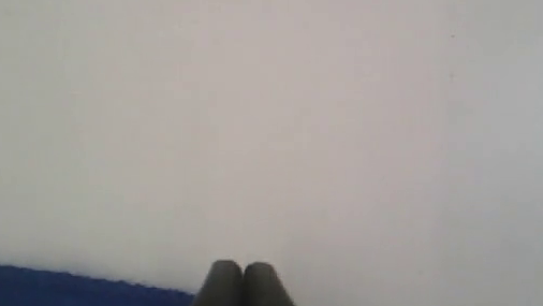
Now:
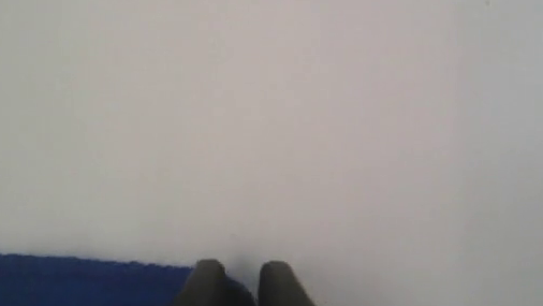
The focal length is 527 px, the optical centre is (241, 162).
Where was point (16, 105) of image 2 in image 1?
[18, 124]
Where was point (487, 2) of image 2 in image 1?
[449, 72]
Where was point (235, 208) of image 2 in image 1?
[214, 237]
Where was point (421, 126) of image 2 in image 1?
[384, 176]
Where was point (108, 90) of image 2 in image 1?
[106, 118]
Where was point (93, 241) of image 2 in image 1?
[81, 256]
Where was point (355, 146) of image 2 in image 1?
[326, 189]
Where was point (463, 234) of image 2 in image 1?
[413, 276]
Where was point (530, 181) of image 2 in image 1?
[474, 234]
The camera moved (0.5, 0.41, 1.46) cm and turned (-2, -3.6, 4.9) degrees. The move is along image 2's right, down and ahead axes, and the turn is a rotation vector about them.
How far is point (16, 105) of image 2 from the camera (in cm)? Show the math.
In image 1: (18, 124)
Lens distortion: small
Corrected for the turn = (18, 124) rotated by (2, 3.6, -4.9) degrees = (52, 124)
Parallax in x = 52 - 16 = 36 px
Pixels from centre = 52 - 241 = -189 px
Depth = (focal length × move right - pixels from centre × move ahead) / parallax = (527 × 0.5 - (-189) × 1.46) / 36 = (263.5 - (-275.94)) / 36 = 539.44 / 36 = 15.0 cm
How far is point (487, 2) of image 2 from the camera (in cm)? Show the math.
In image 1: (449, 72)
Lens distortion: small
Corrected for the turn = (449, 72) rotated by (2, 3.6, -4.9) degrees = (480, 31)
Parallax in y = 31 - 2 = 29 px
Pixels from centre = 31 - 162 = -131 px
Depth = (focal length × move down - pixels from centre × move ahead) / parallax = (527 × 0.41 - (-131) × 1.46) / 29 = (216.07 - (-191.26)) / 29 = 407.33 / 29 = 14.0 cm
